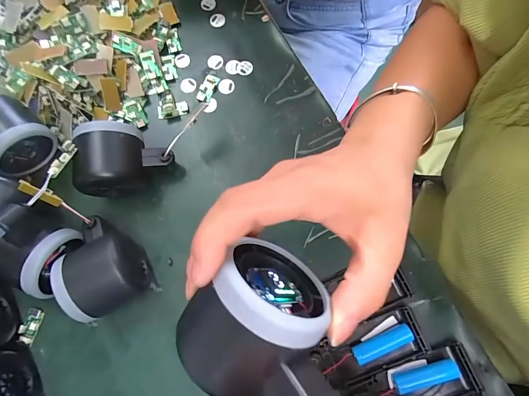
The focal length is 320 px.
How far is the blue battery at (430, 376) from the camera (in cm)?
24.9
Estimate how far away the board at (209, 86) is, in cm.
32.9
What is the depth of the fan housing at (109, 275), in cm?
26.6
